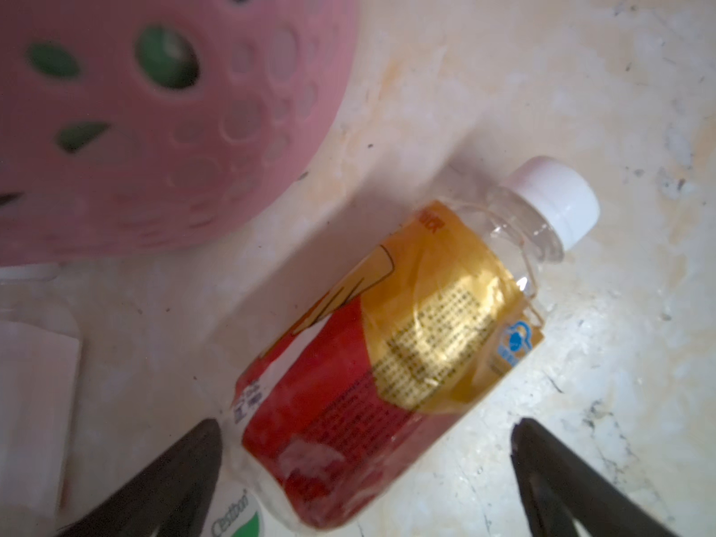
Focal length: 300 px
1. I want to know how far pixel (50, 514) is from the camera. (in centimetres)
16.2
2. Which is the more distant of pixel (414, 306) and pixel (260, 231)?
pixel (260, 231)
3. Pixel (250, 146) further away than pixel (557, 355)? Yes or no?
No
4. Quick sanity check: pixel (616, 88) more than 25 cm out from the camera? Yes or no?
No
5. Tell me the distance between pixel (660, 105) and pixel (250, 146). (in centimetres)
16.2
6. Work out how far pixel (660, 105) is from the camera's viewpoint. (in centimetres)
12.0
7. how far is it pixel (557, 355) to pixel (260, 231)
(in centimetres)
14.2
